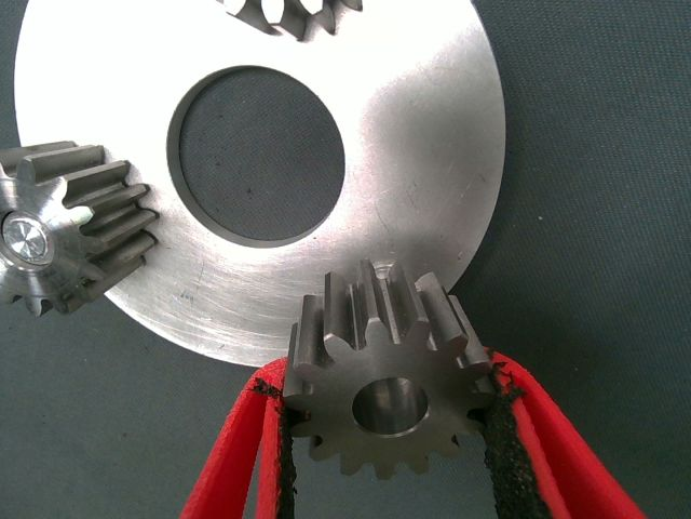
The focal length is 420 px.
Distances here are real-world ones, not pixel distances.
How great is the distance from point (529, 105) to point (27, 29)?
0.135 meters

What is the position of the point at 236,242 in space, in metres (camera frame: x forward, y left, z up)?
(0.126, 0.035, 0.003)

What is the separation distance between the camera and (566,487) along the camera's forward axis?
65 mm

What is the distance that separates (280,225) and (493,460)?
0.085 m

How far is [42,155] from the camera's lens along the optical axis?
96 mm

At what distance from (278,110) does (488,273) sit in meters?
0.082

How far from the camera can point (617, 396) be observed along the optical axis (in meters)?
0.151

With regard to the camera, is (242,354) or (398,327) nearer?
(398,327)

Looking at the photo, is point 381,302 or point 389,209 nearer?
point 381,302

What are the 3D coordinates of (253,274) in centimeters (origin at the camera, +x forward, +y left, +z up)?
(12.9, 3.1, -0.6)

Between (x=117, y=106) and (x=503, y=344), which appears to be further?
(x=503, y=344)

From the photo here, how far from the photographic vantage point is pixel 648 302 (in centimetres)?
13.8

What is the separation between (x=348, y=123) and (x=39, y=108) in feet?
0.279

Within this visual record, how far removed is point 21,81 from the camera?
111 millimetres

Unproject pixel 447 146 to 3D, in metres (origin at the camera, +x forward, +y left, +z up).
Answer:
(0.114, -0.026, 0.029)

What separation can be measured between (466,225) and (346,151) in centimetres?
4.1

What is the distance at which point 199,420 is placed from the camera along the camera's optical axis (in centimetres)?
16.0

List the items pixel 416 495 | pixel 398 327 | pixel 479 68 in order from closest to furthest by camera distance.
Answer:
pixel 398 327 → pixel 479 68 → pixel 416 495

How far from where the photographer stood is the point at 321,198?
4.96 inches

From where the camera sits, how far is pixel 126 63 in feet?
0.354

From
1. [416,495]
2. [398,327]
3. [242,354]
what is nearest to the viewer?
[398,327]

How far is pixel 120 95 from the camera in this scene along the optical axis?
111 mm
